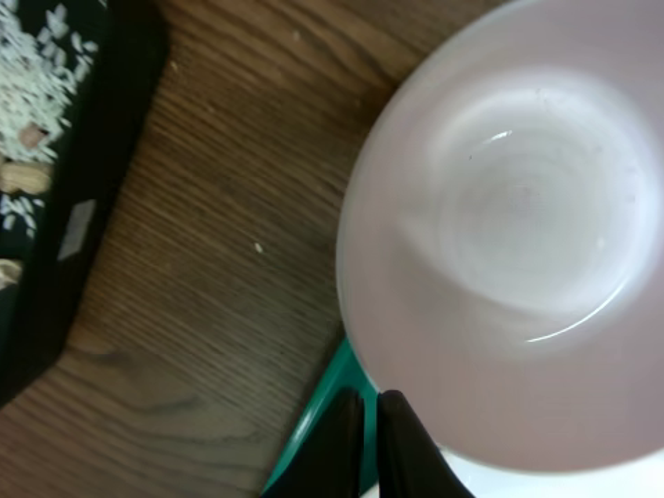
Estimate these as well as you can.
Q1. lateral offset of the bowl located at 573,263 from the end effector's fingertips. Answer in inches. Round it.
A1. For the bowl located at 573,263: 3 inches right.

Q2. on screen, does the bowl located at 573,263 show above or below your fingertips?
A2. The bowl located at 573,263 appears above the fingertips in the 2D image.

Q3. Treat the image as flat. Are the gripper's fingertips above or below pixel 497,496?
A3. In the image, the gripper's fingertips are above pixel 497,496.

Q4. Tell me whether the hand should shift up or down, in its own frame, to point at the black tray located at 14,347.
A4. Shift down.

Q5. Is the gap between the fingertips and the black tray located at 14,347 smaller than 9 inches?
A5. Yes

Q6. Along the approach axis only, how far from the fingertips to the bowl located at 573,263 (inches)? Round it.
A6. Approx. 3 inches.

